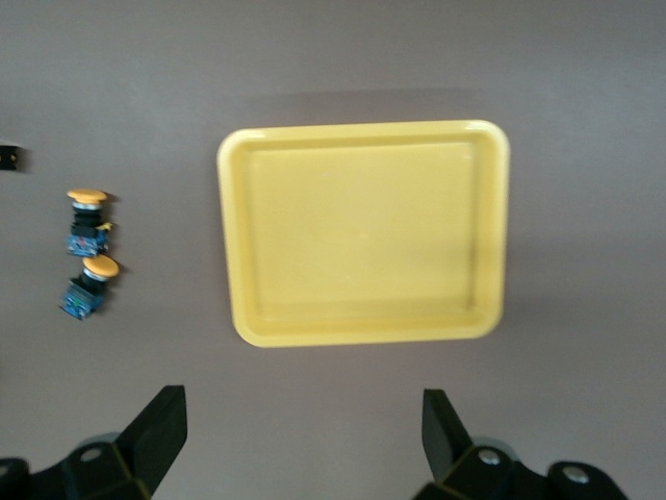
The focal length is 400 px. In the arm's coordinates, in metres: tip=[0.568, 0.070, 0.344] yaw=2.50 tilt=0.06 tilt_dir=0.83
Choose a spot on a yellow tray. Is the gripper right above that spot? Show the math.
Yellow tray: pixel (366, 229)
Spot straight below the gripper: (325, 249)
Gap right in the image ≈ 0.051 m
Gap up in the image ≈ 0.025 m
Image right, in the arm's axes = (cos(yaw), sin(yaw)) = (cos(2.50), sin(2.50)) = (-0.801, 0.598)
Image up, in the arm's axes = (-sin(yaw), cos(yaw)) = (-0.598, -0.801)
Move = gap right × image right + gap up × image up = 0.051 × (-0.801, 0.598) + 0.025 × (-0.598, -0.801) = (-0.056, 0.010) m
Goal = tip + move = (0.568, 0.070) + (-0.056, 0.010) = (0.512, 0.080) m
Distance to move = √((-0.056)² + 0.010²) = 0.057 m
Lined up (within 0.02 m)? 0.057 ≥ 0.02, so no
